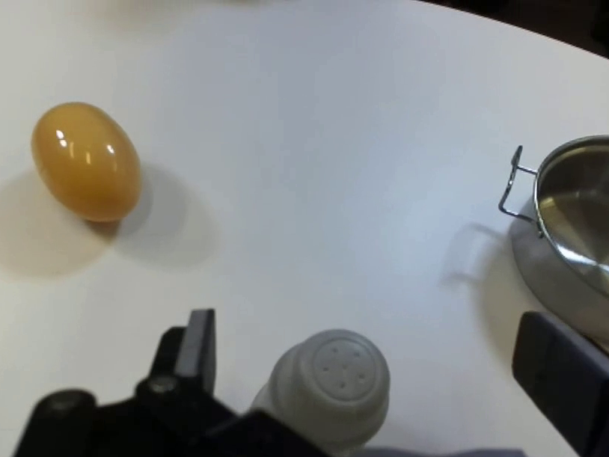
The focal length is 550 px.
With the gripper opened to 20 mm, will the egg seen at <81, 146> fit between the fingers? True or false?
False

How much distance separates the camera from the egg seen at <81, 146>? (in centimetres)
23.4 cm

